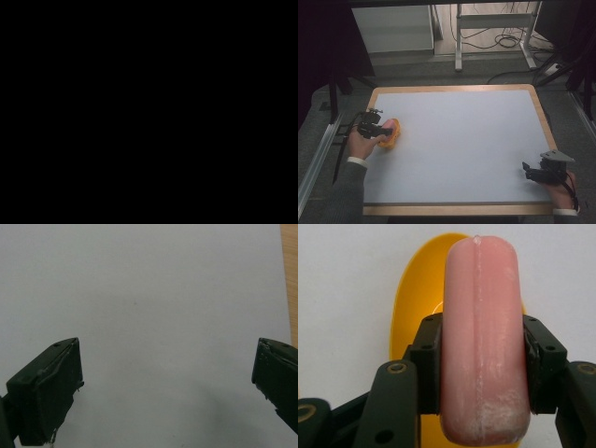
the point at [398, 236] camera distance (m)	0.197
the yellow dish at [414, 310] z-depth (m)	0.138
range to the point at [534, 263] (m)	0.190
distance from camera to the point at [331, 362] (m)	0.173
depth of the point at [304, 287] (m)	0.187
